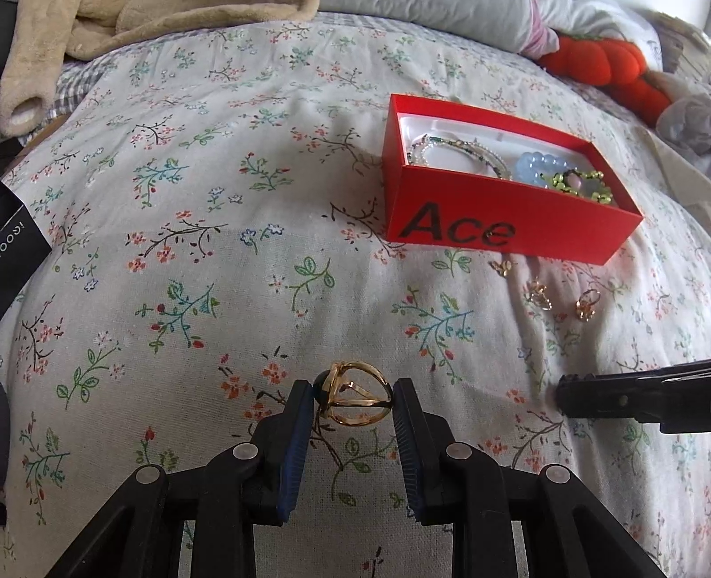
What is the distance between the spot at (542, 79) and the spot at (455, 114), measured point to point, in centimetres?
38.5 centimetres
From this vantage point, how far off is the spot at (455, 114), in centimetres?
20.5 centimetres
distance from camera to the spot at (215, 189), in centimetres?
19.4 centimetres
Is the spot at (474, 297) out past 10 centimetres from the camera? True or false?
True
